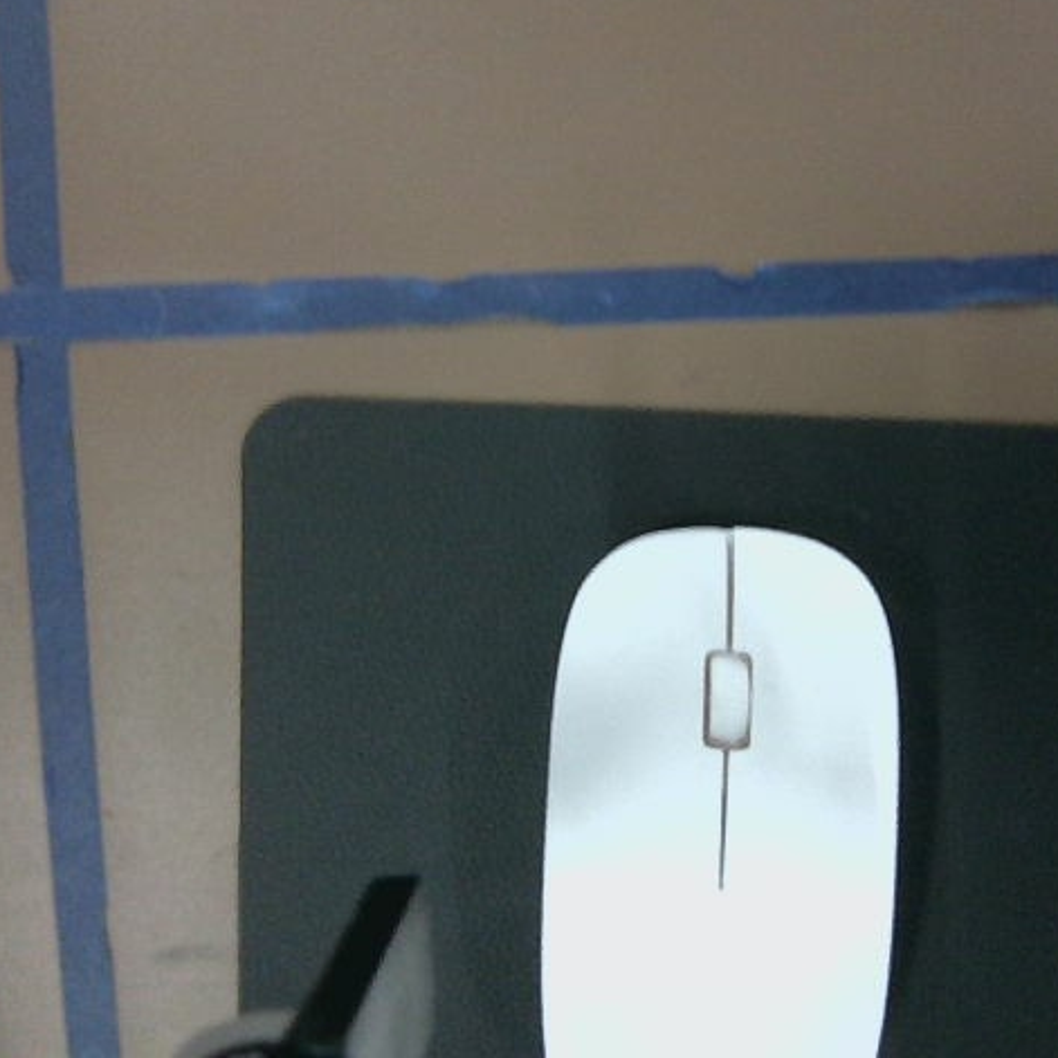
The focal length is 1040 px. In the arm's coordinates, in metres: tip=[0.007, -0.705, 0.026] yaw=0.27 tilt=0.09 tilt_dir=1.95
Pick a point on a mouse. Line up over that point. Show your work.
Mouse: pixel (719, 821)
Spot straight below the gripper: (738, 881)
Offset right in the image ≈ -0.002 m
Offset up in the image ≈ 0.010 m
Image right, in the arm's axes = (cos(yaw), sin(yaw)) = (cos(0.27), sin(0.27)) = (0.964, 0.267)
Image up, in the arm's axes = (-sin(yaw), cos(yaw)) = (-0.267, 0.964)
Move = offset right · image right + offset up · image up = -0.002 · (0.964, 0.267) + 0.010 · (-0.267, 0.964) = (-0.005, 0.009) m
New position = tip + move = (0.007, -0.705) + (-0.005, 0.009) = (0.002, -0.696) m
Distance to move = √((-0.005)² + 0.009²) = 0.010 m
Lined up before moving (within 0.02 m)? 0.010 < 0.02, so yes
